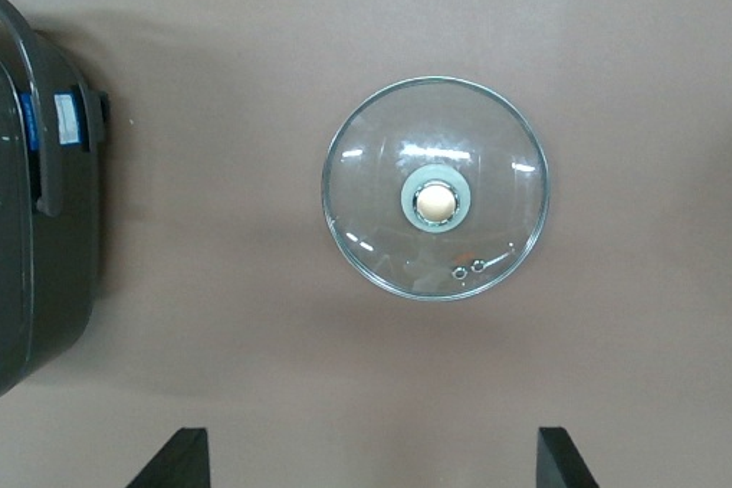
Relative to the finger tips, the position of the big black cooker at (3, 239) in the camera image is higher.
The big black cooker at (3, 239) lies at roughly 17.4 inches from the camera.
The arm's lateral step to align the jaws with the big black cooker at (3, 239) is 12.4 inches left.
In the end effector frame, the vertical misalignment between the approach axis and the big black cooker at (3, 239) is 1.2 inches up.
